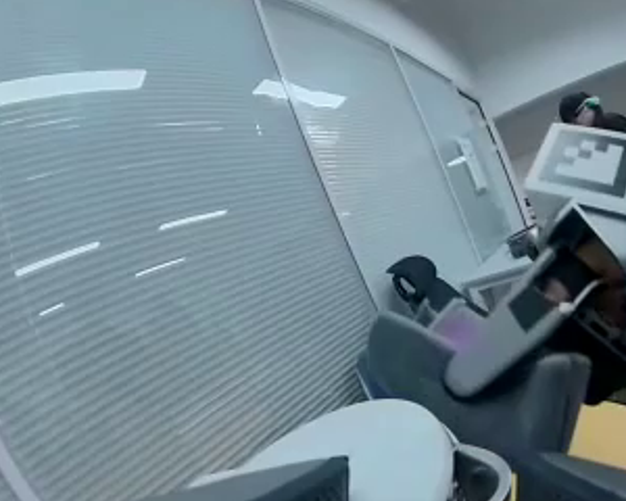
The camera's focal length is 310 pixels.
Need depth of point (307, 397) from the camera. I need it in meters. Around 0.863 m.
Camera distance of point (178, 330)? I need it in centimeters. 75.4 cm or so.
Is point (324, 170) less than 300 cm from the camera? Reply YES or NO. YES
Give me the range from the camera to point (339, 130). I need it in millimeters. Roughly 1345 mm.
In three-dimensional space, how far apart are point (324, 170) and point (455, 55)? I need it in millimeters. It comes to 3167 mm.
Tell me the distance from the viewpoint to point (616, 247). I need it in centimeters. Roughly 10.1 cm.
